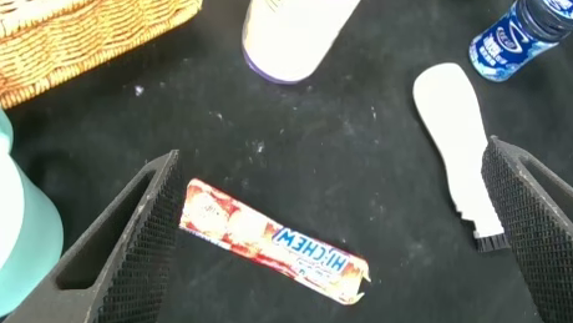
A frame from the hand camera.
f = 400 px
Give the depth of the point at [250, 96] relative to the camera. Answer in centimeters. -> approximately 29.8 cm
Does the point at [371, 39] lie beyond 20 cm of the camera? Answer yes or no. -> yes
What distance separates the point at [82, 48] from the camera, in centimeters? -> approximately 25.4 cm
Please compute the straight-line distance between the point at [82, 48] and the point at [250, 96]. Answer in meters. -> approximately 0.112 m
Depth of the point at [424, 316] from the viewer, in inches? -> approximately 10.8 in
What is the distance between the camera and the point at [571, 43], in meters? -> approximately 0.425 m
